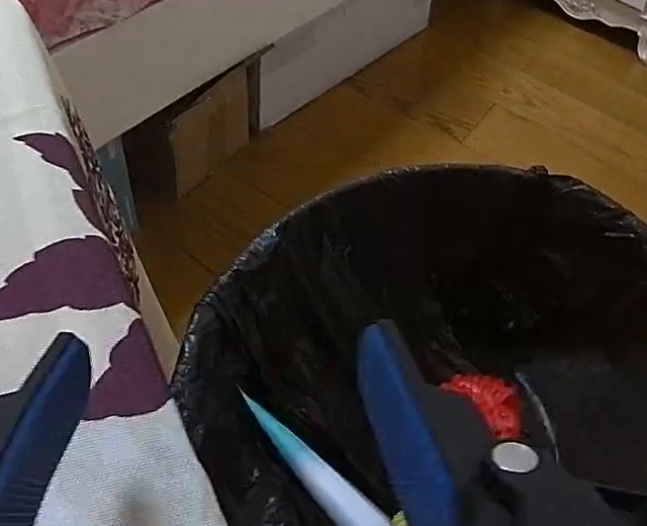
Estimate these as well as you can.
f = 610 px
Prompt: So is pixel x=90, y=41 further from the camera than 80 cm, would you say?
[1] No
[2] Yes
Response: 1

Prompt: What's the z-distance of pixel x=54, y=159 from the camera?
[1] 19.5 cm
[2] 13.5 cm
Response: 1

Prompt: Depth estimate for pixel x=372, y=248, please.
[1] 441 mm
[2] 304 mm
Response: 2

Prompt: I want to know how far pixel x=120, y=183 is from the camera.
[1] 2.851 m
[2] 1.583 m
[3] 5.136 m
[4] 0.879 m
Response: 4

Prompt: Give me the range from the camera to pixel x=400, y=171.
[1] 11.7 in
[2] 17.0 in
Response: 1

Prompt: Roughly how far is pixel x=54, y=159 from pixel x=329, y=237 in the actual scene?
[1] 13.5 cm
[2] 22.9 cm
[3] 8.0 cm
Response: 1

